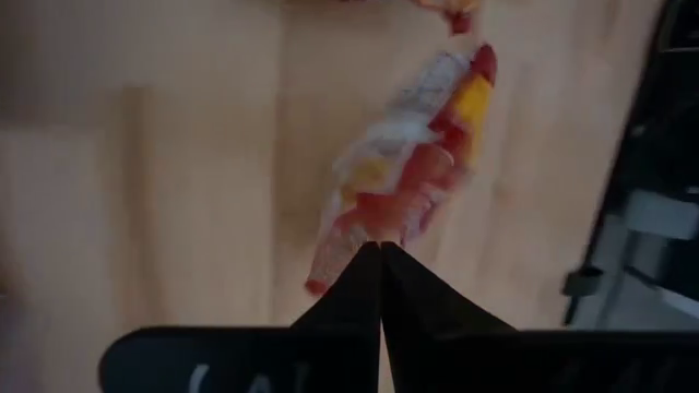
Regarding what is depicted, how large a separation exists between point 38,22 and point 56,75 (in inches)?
0.87

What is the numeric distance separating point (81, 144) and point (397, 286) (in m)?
0.178

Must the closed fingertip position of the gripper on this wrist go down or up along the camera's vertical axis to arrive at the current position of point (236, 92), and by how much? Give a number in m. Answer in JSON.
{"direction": "up", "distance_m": 0.078}

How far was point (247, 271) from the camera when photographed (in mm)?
228

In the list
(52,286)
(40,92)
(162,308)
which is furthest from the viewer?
(162,308)

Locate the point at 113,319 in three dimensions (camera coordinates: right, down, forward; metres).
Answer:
(-0.137, 0.069, 0.201)

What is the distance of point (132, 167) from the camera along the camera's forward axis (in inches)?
7.26

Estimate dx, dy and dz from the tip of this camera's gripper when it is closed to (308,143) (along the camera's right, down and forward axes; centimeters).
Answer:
(-3.7, -5.4, 11.1)

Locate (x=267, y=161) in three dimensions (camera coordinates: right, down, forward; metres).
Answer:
(-0.051, -0.023, 0.213)

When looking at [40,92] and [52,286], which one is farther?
[52,286]

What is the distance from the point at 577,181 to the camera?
34.5 cm

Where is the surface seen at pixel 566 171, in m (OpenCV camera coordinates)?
(0.204, -0.026, 0.334)

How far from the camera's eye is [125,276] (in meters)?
0.198

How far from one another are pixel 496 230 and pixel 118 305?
0.951 feet

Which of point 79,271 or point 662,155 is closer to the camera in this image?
point 79,271

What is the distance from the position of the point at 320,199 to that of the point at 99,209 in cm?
12.3

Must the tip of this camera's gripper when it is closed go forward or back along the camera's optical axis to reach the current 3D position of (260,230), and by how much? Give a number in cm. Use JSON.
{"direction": "forward", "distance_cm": 11.4}

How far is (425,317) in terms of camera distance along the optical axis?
62 mm

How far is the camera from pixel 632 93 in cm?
34.1

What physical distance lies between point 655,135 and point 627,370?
424 mm

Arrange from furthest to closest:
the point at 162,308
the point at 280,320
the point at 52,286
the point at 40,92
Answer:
the point at 280,320
the point at 162,308
the point at 52,286
the point at 40,92

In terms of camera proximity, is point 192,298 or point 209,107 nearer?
point 209,107

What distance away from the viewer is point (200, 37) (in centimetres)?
18.1

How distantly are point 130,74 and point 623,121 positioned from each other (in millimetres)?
417

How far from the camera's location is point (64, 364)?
197mm

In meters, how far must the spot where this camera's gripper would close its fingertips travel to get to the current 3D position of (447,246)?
0.200

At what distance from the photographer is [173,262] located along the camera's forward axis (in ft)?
0.679
